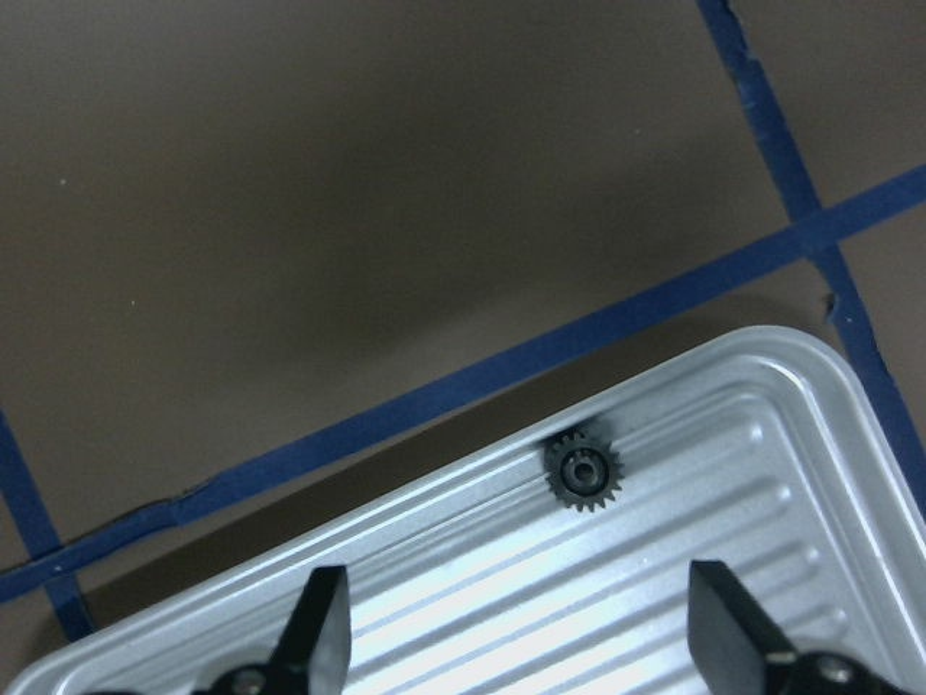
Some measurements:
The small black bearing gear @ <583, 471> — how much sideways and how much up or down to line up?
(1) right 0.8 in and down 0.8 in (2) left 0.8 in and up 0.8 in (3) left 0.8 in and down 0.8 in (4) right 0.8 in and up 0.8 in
(4)
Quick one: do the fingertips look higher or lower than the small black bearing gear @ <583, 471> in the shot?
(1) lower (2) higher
(1)
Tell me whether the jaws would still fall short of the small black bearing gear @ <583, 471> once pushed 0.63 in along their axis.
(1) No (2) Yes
(2)
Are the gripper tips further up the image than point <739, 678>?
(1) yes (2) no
(1)
